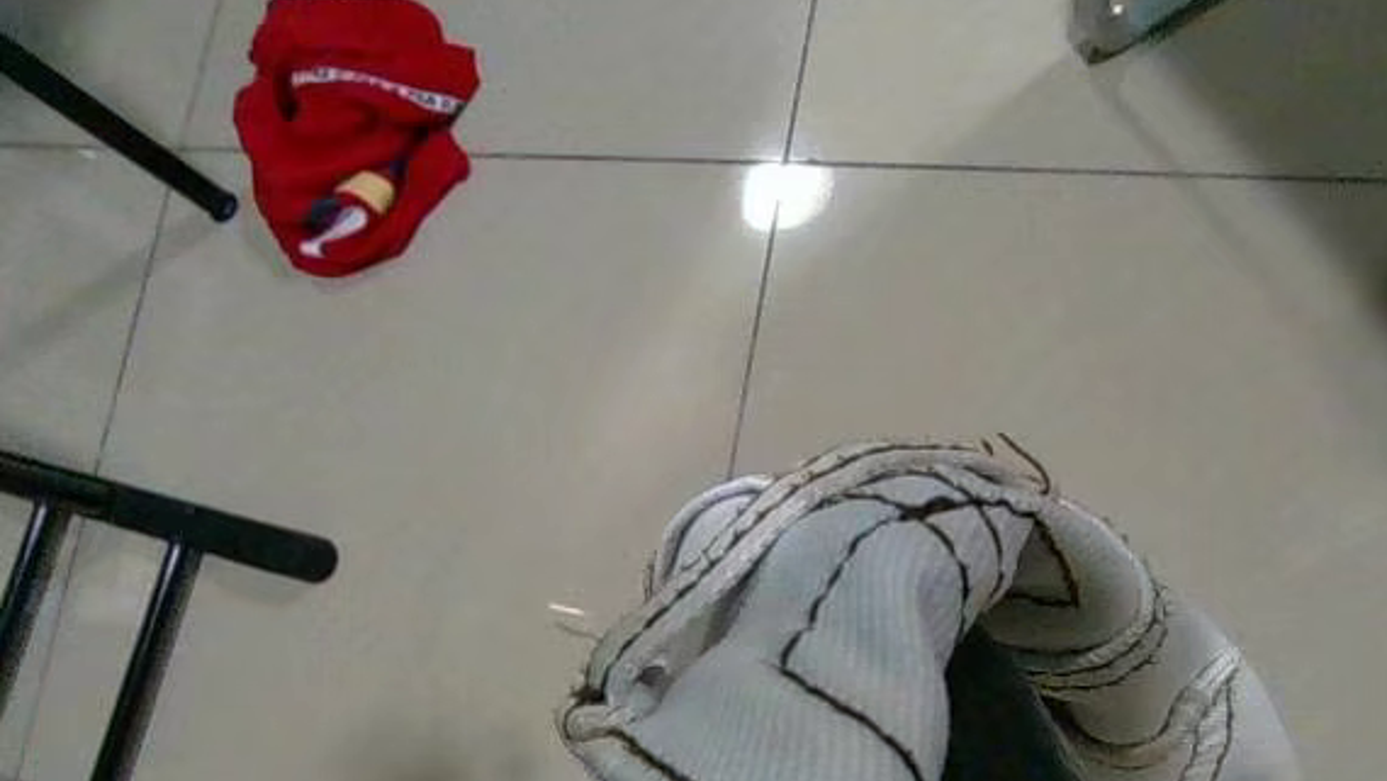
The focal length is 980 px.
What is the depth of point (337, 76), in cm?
75.7
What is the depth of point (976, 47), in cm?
69.1
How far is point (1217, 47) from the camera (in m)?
0.652
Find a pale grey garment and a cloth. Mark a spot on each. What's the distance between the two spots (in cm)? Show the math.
Pale grey garment: at (760, 714), depth ≈ 5.9 cm
Cloth: at (358, 88), depth ≈ 75.8 cm
Offset across the image ≈ 48.7 cm
Depth offset = 75.8 − 5.9 = 69.9 cm
Total distance = √(offset across the image² + depth offset²) = √(48.7² + 69.9²) = 85.2 cm
